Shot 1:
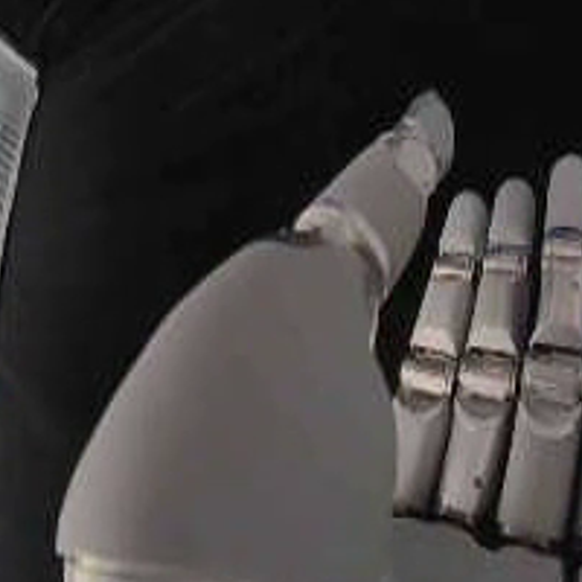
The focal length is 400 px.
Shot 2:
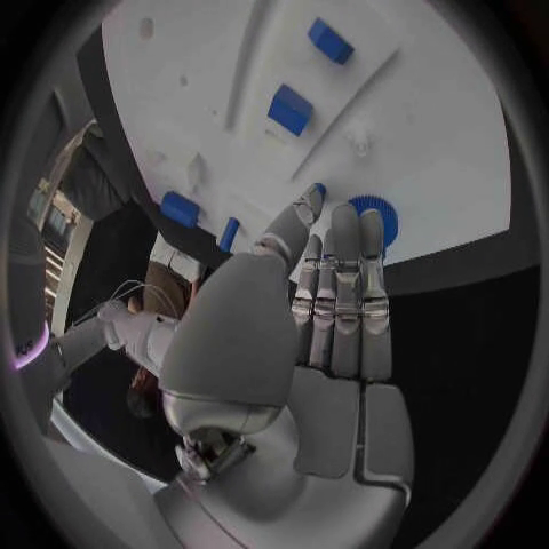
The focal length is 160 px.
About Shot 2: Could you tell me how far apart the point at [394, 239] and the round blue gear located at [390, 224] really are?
19 millimetres
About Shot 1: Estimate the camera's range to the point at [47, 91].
1671 millimetres
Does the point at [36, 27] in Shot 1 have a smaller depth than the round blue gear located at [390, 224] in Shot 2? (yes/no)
no
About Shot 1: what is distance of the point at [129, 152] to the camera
1024 millimetres
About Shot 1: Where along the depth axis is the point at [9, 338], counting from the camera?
1294 millimetres
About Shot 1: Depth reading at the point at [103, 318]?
930 millimetres
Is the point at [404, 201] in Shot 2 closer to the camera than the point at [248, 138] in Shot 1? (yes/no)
yes
